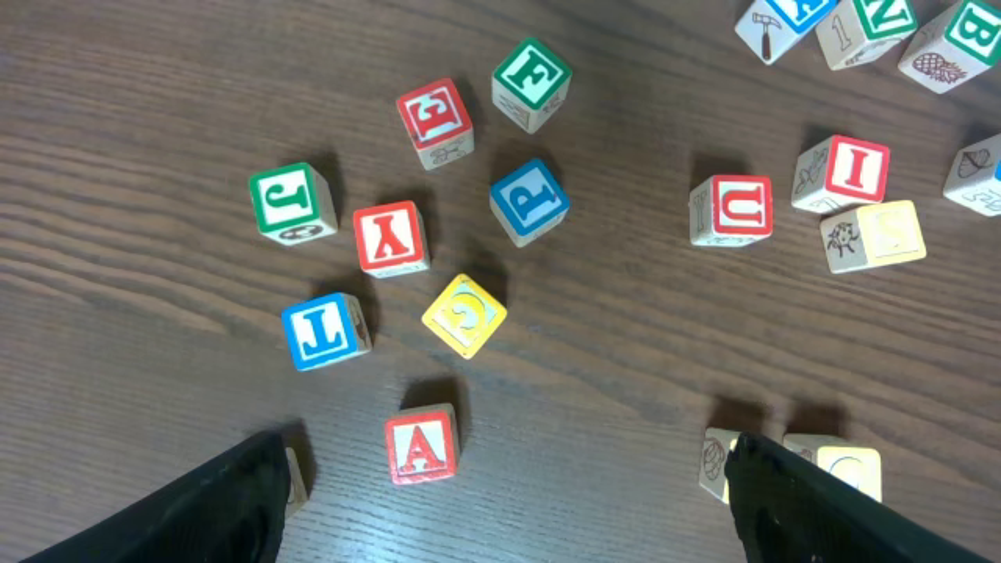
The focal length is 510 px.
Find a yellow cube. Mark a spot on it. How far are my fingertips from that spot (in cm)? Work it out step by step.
Where the fingertips would meet: at (499, 462), depth ≈ 9.5 cm
Yellow cube: at (870, 235), depth ≈ 24.8 cm
Ahead = object depth - fingertip depth = 24.8 - 9.5 = 15.3 cm
Right of the fingertips ≈ 18.1 cm
Down from the fingertips ≈ -5.7 cm
Total distance = √(ahead² + right² + down²) = √(15.3² + 18.1² + (-5.7)²) = 24.4 cm
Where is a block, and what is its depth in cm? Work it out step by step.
Pixel: (529, 88)
Edge pixels: (504, 113), (557, 56)
Size in the image = √((557 - 504)² + (113 - 56)²) = 78 px
Real size ≈ 3.9 cm
Distance from the camera = focal length × real size / size in the image = 510 × 3.9 / 78 = 25.5 cm
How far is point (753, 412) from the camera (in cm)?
26.8
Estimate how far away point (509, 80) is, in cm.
25.3
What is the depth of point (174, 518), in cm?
6.6
